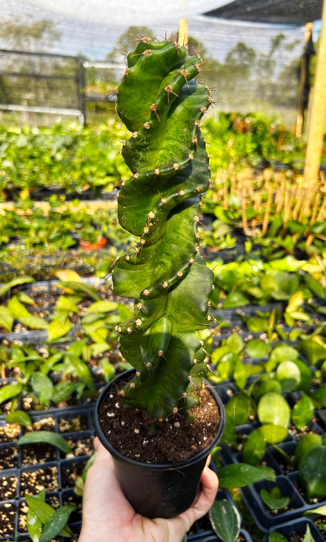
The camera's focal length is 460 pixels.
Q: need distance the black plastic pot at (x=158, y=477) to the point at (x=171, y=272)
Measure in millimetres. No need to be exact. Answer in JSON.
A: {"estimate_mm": 192}
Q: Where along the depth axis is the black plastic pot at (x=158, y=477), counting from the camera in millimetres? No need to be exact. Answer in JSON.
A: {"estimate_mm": 417}
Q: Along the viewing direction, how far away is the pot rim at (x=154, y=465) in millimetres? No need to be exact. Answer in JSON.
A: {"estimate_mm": 404}
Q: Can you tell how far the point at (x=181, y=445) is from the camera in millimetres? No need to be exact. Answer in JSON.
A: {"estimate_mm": 425}
